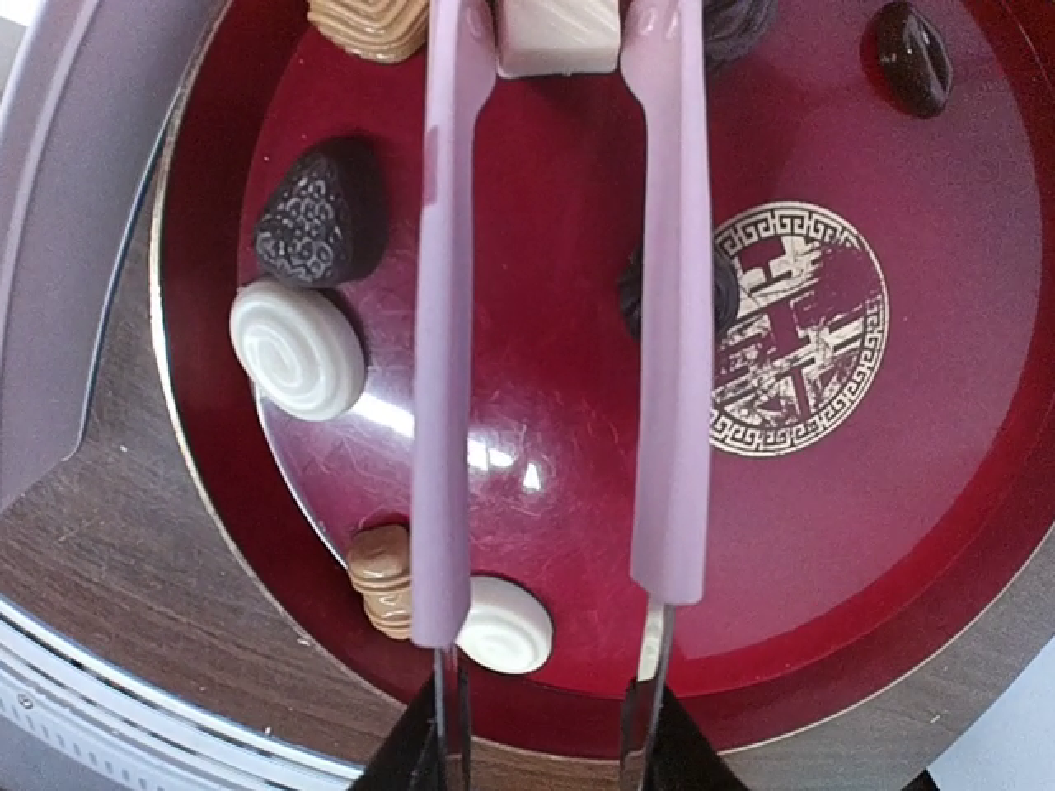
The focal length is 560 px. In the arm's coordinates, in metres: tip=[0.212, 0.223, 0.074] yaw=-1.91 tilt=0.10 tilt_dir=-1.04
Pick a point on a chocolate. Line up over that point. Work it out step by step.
Chocolate: at (320, 234)
Where the gripper would land: (527, 515)
Gap right in the picture ≈ -0.040 m
Gap up in the picture ≈ 0.078 m
Picture right, in the arm's axes = (cos(yaw), sin(yaw)) = (cos(-1.91), sin(-1.91)) = (-0.333, -0.943)
Picture up, in the arm's axes = (-sin(yaw), cos(yaw)) = (0.943, -0.333)
Move = gap right * picture right + gap up * picture up = -0.040 * (-0.333, -0.943) + 0.078 * (0.943, -0.333) = (0.087, 0.012) m
Target = tip + move = (0.212, 0.223) + (0.087, 0.012) = (0.299, 0.235) m
Distance to move = sqrt(0.087^2 + 0.012^2) = 0.088 m
Lined up already (within 0.02 m)? 0.088 >= 0.02, so no
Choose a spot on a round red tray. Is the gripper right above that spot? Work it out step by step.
Round red tray: at (884, 432)
Where the gripper would land: (527, 515)
Gap right in the picture ≈ 0.113 m
Gap up in the picture ≈ 0.017 m
Picture right, in the arm's axes = (cos(yaw), sin(yaw)) = (cos(-1.91), sin(-1.91)) = (-0.333, -0.943)
Picture up, in the arm's axes = (-sin(yaw), cos(yaw)) = (0.943, -0.333)
Move = gap right * picture right + gap up * picture up = 0.113 * (-0.333, -0.943) + 0.017 * (0.943, -0.333) = (-0.022, -0.112) m
Target = tip + move = (0.212, 0.223) + (-0.022, -0.112) = (0.190, 0.111) m
Distance to move = sqrt((-0.022)^2 + (-0.112)^2) = 0.114 m
Lined up (within 0.02 m)? 0.114 >= 0.02, so no
